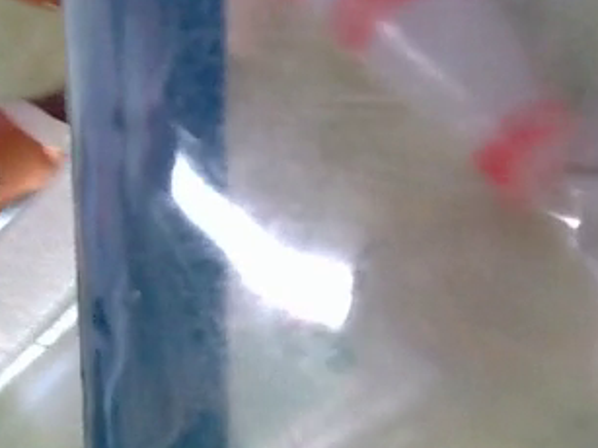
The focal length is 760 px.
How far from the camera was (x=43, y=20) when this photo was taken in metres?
0.338

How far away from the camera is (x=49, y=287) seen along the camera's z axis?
0.748 feet

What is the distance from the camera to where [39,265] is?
231mm

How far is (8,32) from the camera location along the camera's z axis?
348 mm

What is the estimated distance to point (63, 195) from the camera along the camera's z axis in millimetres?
232

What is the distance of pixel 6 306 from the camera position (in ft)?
0.768

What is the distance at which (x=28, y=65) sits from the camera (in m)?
0.338
